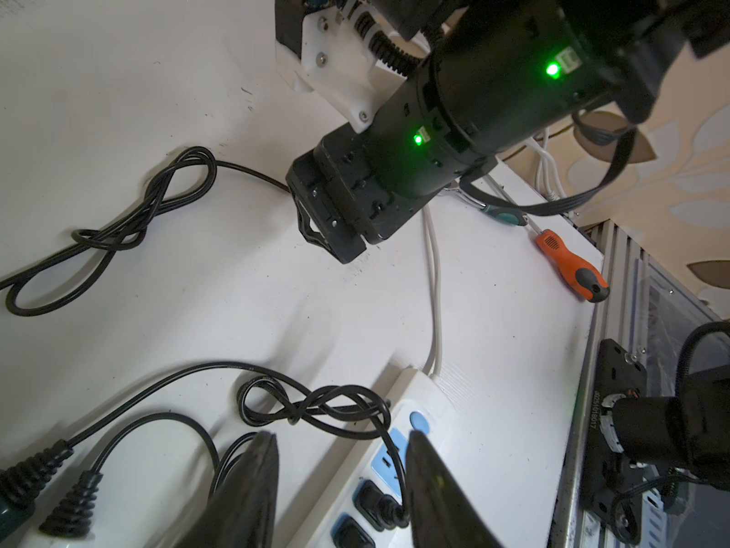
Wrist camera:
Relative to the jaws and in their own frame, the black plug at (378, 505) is 0.024 m right, 0.131 m down and 0.053 m forward.
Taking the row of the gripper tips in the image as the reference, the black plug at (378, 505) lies below it.
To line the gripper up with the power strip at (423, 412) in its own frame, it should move 0.069 m right and 0.125 m down.
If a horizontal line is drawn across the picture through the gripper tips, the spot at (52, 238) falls above it.
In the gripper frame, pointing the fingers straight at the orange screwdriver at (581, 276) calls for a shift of 0.307 m right and 0.092 m down.
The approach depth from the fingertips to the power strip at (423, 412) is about 0.117 m.
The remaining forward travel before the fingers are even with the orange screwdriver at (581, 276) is 0.283 m.
